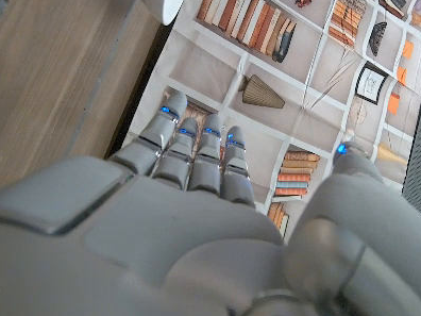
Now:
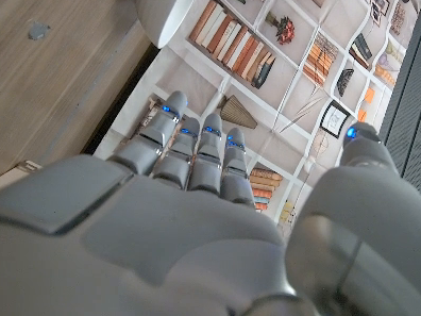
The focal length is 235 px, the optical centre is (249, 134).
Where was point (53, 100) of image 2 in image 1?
[49, 106]
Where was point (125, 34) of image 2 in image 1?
[125, 17]
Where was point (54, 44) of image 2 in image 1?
[25, 27]
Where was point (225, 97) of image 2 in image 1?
[246, 78]
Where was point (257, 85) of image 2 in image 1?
[279, 59]
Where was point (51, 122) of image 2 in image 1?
[55, 134]
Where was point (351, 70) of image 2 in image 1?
[384, 24]
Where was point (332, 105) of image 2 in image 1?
[366, 68]
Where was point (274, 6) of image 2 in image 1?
out of view
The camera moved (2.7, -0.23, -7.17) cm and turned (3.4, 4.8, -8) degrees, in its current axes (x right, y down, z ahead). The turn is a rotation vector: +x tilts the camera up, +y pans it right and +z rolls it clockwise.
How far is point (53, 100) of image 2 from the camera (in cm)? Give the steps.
Same point in image 1: (49, 106)
Lens distortion: small
Corrected for the turn = (49, 106) rotated by (-3.4, -4.8, 8) degrees = (20, 88)
Parallax in x = 20 − 53 = -33 px
Pixels from centre = 20 − 249 = -229 px
Depth = (focal length × move right − pixels from centre × move ahead) ÷ parallax = (235 × 2.7 − (-229) × (-7.17)) ÷ (-33) = (634.5 − 1641.93) ÷ (-33) = -1007.43 ÷ (-33) = 30.5 cm
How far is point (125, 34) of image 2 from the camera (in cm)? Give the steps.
Same point in image 1: (125, 17)
Lens distortion: small, but non-square pixels can throw off triangulation
Estimated depth ≈ 41.4 cm
